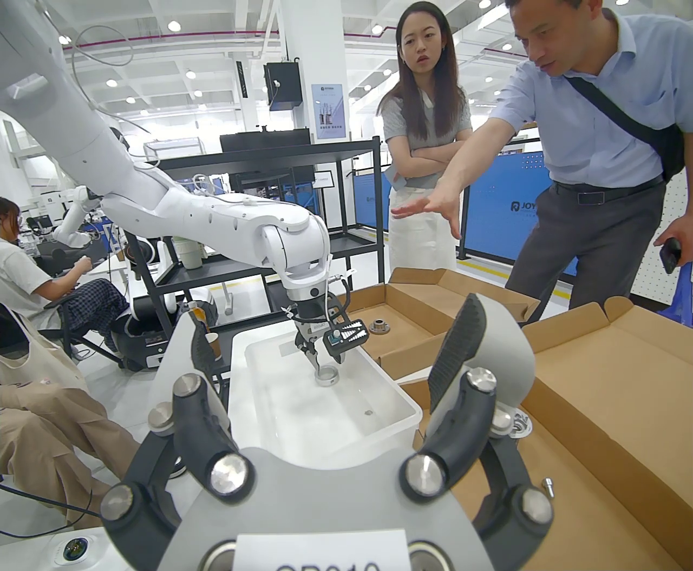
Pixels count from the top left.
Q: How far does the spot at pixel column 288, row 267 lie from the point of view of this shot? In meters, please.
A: That's 0.420 m.
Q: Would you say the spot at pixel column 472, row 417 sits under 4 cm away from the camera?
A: no
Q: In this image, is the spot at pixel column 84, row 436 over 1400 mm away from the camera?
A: no
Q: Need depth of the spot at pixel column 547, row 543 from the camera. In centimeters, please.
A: The spot at pixel column 547, row 543 sits about 23.9 cm away.
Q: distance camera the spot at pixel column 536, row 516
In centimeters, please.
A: It's 5.8 cm away.
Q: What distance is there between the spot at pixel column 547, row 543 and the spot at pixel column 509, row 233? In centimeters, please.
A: Somewhere around 269.0 cm.
